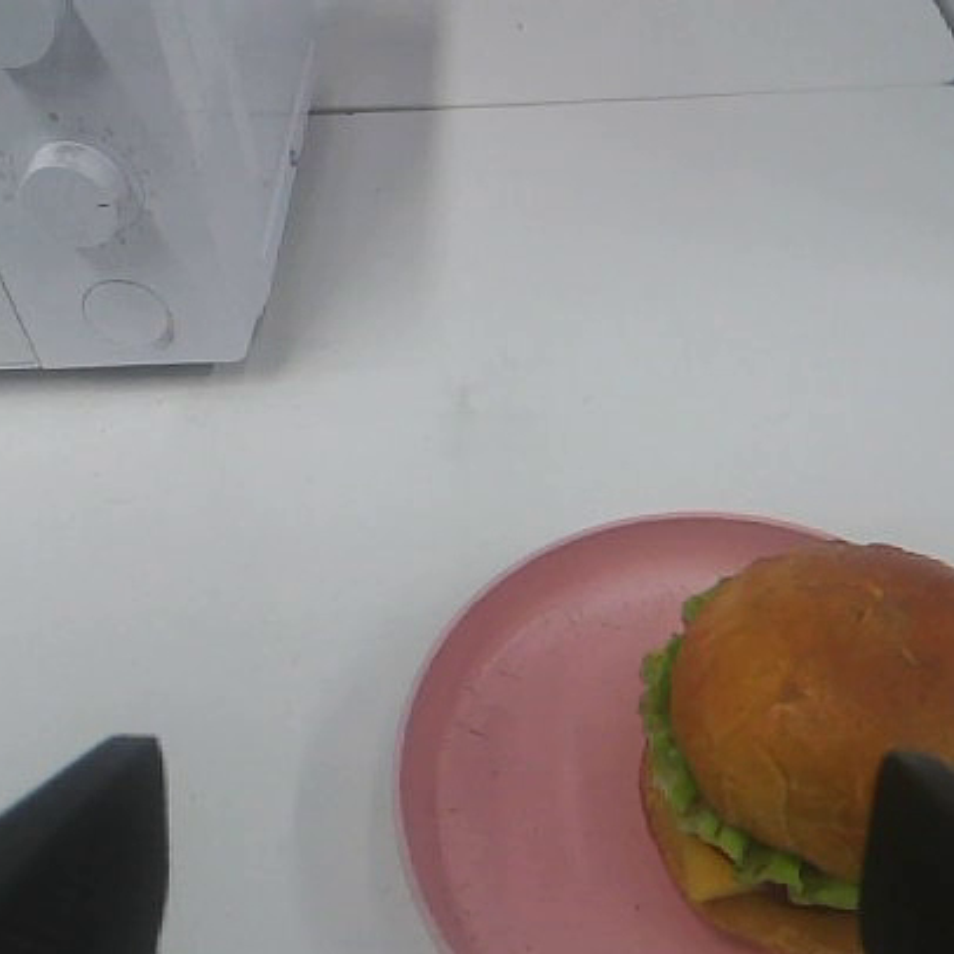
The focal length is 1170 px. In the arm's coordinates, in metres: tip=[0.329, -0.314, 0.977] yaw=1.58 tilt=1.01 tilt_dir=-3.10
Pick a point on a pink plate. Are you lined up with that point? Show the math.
Pink plate: at (527, 823)
Going straight down, the gripper lands: below the picture
Offset right in the picture ~ -0.004 m
Offset up in the picture ~ 0.099 m
Picture right, in the arm's axes = (cos(yaw), sin(yaw)) = (cos(1.58), sin(1.58)) = (-0.009, 1.000)
Picture up, in the arm's axes = (-sin(yaw), cos(yaw)) = (-1.000, -0.009)
Move = offset right * picture right + offset up * picture up = -0.004 * (-0.009, 1.000) + 0.099 * (-1.000, -0.009) = (-0.099, -0.005) m
Goal = tip + move = (0.329, -0.314) + (-0.099, -0.005) = (0.230, -0.319) m
Distance to move = sqrt((-0.099)**2 + (-0.005)**2) = 0.099 m
Lined up (within 0.02 m)? 0.099 >= 0.02, so no
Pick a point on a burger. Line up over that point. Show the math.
Burger: at (844, 708)
Going straight down, the gripper lands: below the picture
Offset right in the picture ~ 0.076 m
Offset up in the picture ~ 0.090 m
Picture right, in the arm's axes = (cos(yaw), sin(yaw)) = (cos(1.58), sin(1.58)) = (-0.009, 1.000)
Picture up, in the arm's axes = (-sin(yaw), cos(yaw)) = (-1.000, -0.009)
Move = offset right * picture right + offset up * picture up = 0.076 * (-0.009, 1.000) + 0.090 * (-1.000, -0.009) = (-0.091, 0.075) m
Goal = tip + move = (0.329, -0.314) + (-0.091, 0.075) = (0.238, -0.239) m
Distance to move = sqrt((-0.091)**2 + 0.075**2) = 0.118 m
Already lined up (within 0.02 m)? 0.118 >= 0.02, so no
